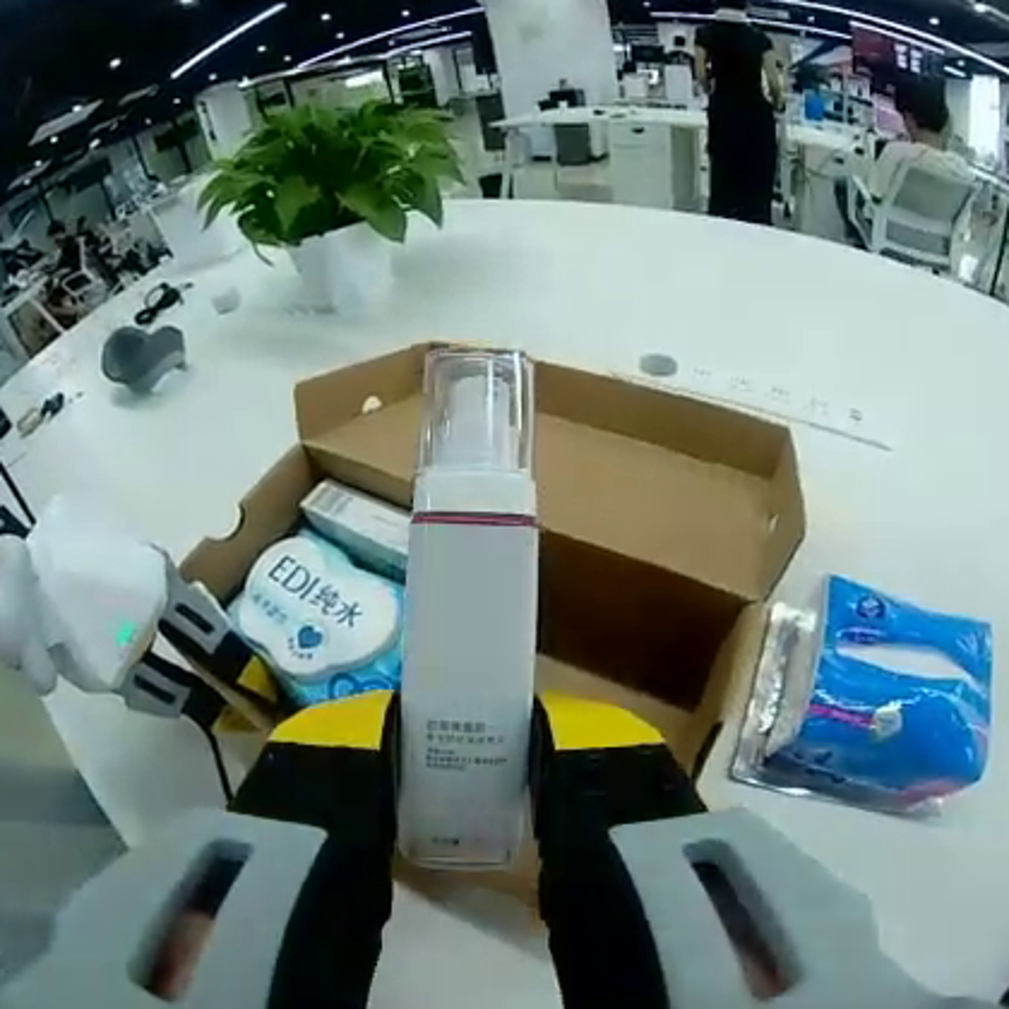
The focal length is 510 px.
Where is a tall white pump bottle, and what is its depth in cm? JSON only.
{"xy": [464, 606], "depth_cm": 10.0}
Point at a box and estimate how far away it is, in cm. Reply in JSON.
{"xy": [654, 493], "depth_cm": 27.5}
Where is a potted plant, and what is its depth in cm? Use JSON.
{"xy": [332, 169], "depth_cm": 55.1}
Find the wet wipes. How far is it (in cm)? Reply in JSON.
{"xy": [318, 601], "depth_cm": 26.7}
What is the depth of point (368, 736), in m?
0.08
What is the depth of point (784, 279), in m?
0.57
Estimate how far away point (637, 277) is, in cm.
62.6
